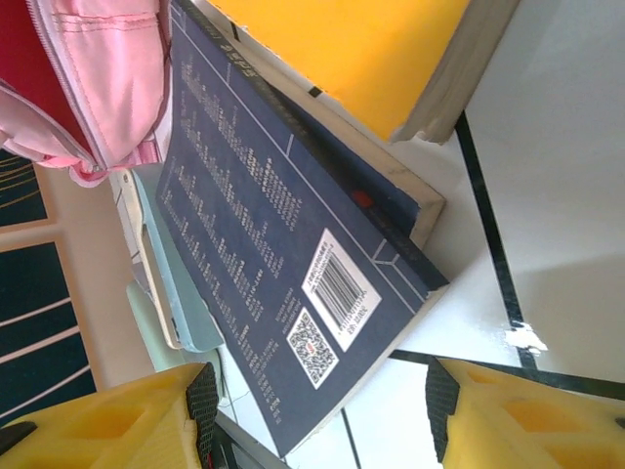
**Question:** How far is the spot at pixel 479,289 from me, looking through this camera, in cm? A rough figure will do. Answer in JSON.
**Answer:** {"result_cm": 10}

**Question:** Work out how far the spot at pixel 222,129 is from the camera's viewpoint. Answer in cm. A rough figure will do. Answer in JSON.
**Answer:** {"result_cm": 17}

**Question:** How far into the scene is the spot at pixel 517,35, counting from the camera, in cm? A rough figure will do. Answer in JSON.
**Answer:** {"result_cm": 8}

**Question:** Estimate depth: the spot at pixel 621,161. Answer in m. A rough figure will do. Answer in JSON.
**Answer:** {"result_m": 0.07}

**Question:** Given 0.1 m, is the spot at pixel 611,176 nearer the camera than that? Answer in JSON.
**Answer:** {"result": true}

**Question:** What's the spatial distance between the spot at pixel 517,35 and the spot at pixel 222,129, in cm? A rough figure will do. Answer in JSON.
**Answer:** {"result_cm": 13}

